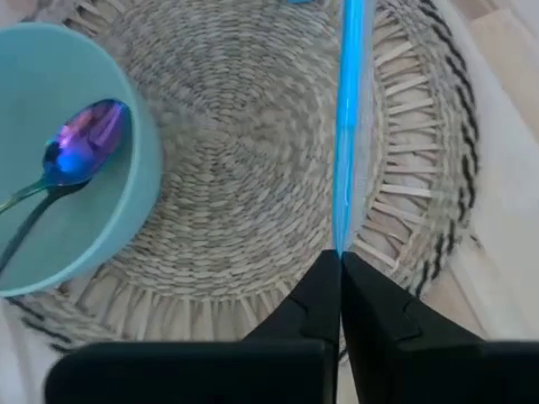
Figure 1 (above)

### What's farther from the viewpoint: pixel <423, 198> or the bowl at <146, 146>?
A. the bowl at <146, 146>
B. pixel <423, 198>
B

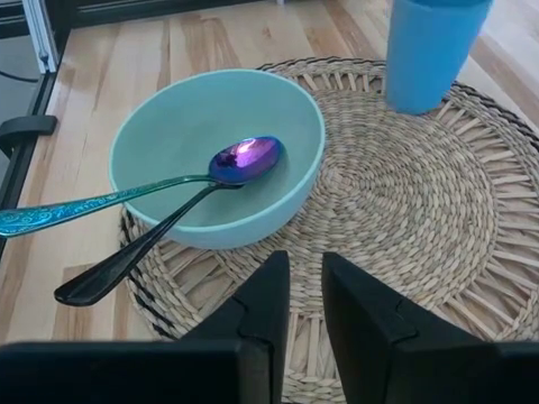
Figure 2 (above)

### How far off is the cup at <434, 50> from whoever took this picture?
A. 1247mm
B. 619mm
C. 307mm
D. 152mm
C

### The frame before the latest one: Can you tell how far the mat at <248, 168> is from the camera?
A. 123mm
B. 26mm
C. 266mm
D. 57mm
C

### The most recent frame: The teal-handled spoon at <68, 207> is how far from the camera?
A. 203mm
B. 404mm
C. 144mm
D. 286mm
A

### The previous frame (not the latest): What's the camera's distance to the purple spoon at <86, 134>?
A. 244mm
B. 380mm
A

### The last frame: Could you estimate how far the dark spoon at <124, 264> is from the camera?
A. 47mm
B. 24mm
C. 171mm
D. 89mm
C

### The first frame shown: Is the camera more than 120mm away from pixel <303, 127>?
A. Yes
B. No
A

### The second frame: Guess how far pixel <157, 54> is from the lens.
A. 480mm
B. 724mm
A

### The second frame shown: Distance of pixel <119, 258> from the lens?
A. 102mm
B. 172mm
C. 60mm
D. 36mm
B

